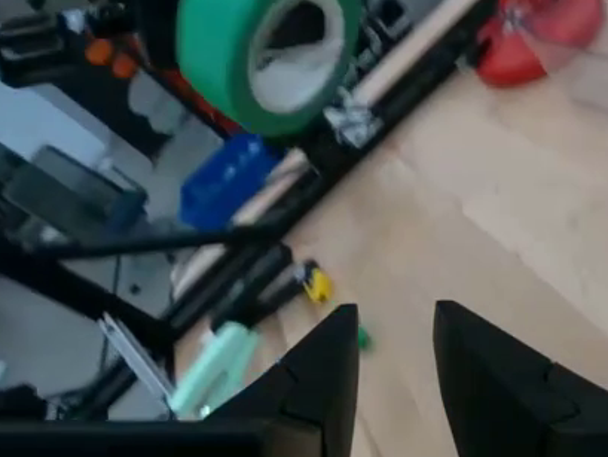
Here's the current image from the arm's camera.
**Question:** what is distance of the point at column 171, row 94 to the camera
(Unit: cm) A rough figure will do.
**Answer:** 262 cm

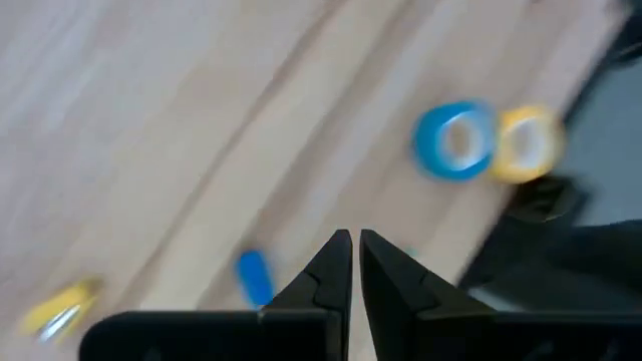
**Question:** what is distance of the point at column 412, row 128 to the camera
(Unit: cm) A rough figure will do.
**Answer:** 27 cm

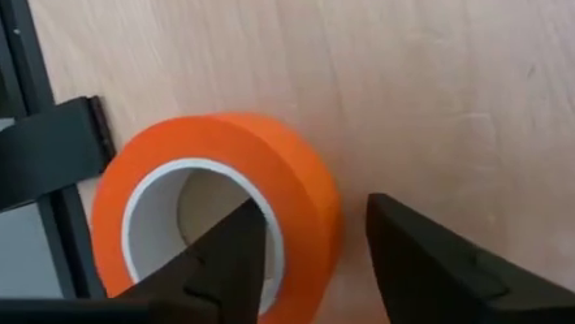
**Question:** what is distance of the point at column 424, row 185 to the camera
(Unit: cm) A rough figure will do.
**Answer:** 11 cm

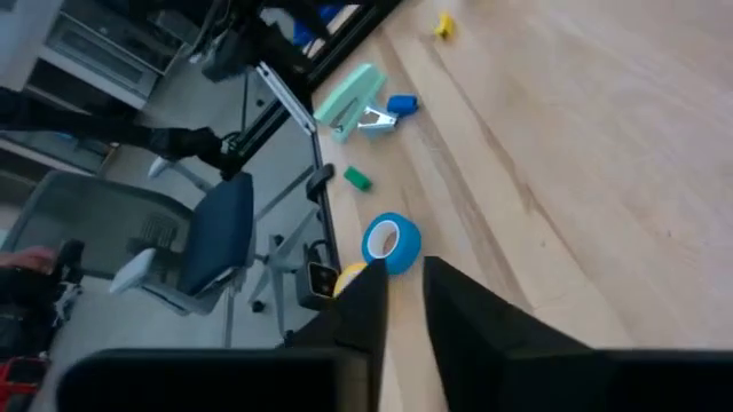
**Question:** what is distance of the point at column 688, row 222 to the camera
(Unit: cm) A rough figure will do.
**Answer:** 24 cm

